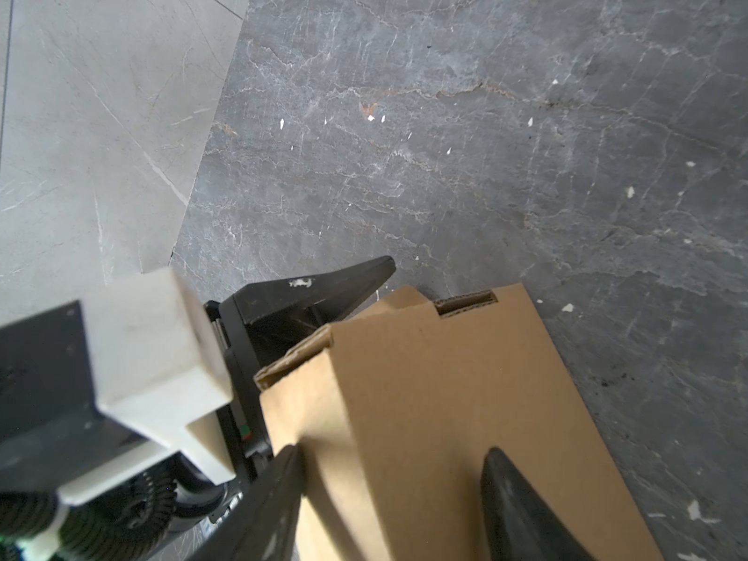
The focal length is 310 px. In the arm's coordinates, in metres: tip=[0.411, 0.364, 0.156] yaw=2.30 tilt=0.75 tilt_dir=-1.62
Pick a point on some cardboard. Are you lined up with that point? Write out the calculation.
Cardboard: at (423, 382)
Spot straight below the gripper: (390, 460)
Error right in the picture: about 0.006 m
Error up in the picture: about 0.020 m
Picture right, in the arm's axes = (cos(yaw), sin(yaw)) = (cos(2.30), sin(2.30)) = (-0.666, 0.746)
Picture up, in the arm's axes = (-sin(yaw), cos(yaw)) = (-0.746, -0.666)
Move = error right * picture right + error up * picture up = 0.006 * (-0.666, 0.746) + 0.020 * (-0.746, -0.666) = (-0.019, -0.009) m
Target = tip + move = (0.411, 0.364) + (-0.019, -0.009) = (0.392, 0.355) m
Length of the move = sqrt((-0.019)^2 + (-0.009)^2) = 0.021 m
Lined up (within 0.02 m)? 0.021 >= 0.02, so no
